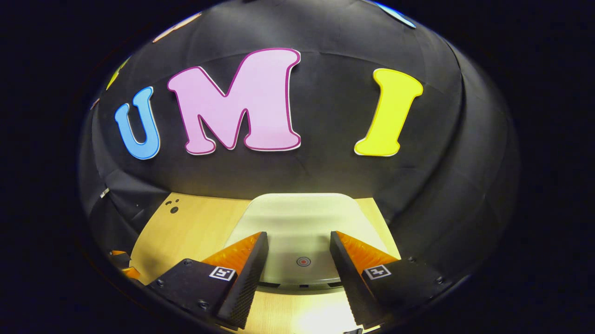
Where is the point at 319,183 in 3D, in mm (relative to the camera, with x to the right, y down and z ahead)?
(74, 39, 493)

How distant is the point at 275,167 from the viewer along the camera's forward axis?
0.438 m

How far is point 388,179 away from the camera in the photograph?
1.616 feet

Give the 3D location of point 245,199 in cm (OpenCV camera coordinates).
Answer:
(-22.0, 12.9, 60.5)

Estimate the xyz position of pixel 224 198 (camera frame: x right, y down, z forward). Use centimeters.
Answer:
(-34.2, 14.0, 64.0)

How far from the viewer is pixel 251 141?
1.210 feet

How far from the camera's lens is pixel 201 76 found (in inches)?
9.01

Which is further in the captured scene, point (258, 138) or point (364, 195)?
point (364, 195)

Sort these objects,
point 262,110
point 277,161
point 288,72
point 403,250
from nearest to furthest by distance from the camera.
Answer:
point 288,72 → point 262,110 → point 277,161 → point 403,250

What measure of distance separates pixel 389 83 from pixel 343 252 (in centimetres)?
39.8

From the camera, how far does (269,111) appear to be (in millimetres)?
313

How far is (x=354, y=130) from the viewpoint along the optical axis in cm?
34.9

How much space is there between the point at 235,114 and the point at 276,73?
0.146 m

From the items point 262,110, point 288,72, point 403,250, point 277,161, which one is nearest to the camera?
point 288,72

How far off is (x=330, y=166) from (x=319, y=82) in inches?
10.65

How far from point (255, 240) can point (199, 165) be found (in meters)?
0.436

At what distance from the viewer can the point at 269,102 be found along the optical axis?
0.976 ft

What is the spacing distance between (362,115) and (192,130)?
1.499 feet

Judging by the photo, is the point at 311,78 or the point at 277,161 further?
the point at 277,161

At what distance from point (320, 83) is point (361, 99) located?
107 millimetres

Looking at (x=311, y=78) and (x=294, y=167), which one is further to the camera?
(x=294, y=167)

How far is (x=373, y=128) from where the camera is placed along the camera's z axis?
0.341m

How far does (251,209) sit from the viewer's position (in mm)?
241
